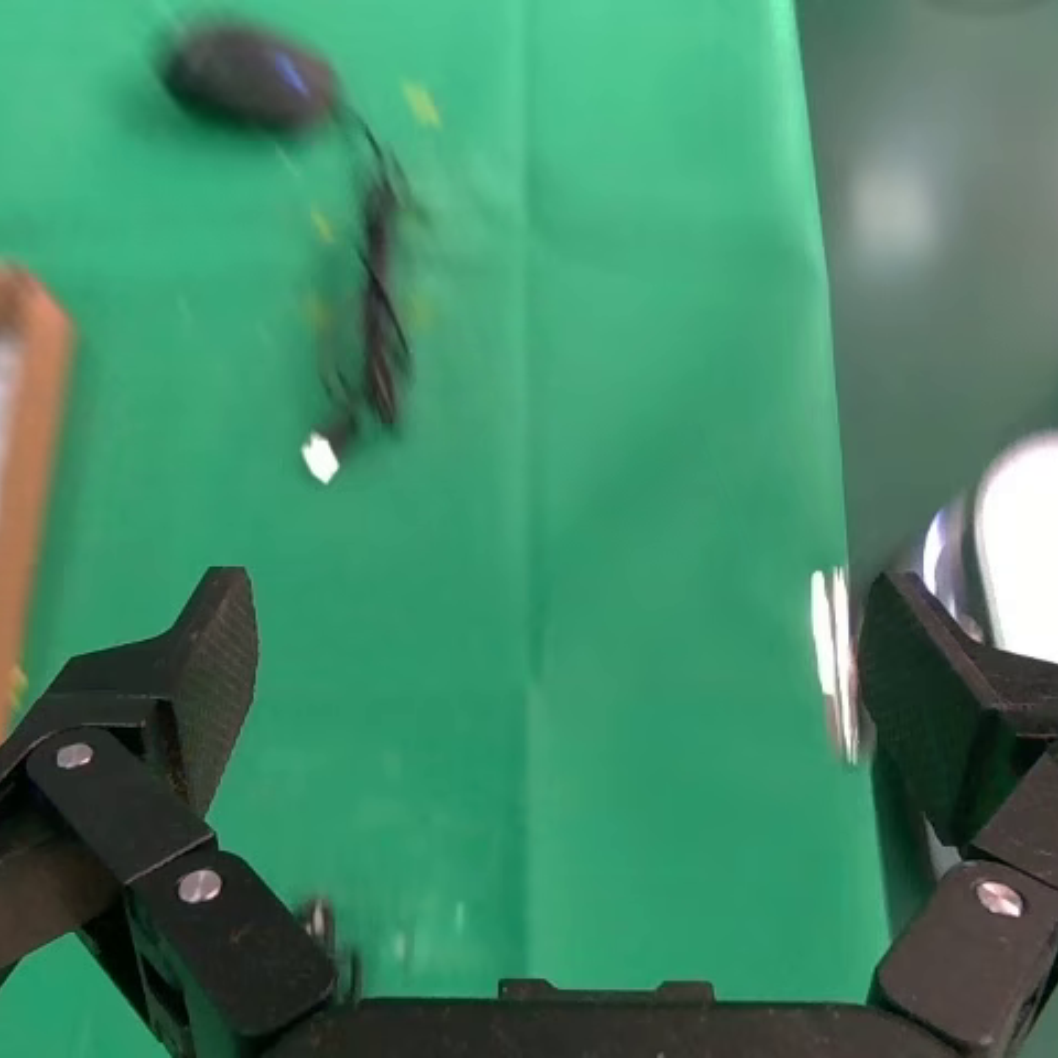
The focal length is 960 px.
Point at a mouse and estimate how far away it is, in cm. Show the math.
Position in the image: (250, 71)
Edges: (164, 53), (340, 100)
Apparent span = sqrt((340 - 164)**2 + (100 - 53)**2) = 182 px
True span ~ 10.1 cm
Distance from the camera = focal length * true span / apparent span = 960 * 10.1 / 182 = 53.3 cm
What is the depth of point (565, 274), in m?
0.488
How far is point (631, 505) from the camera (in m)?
0.446
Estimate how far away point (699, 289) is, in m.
0.482
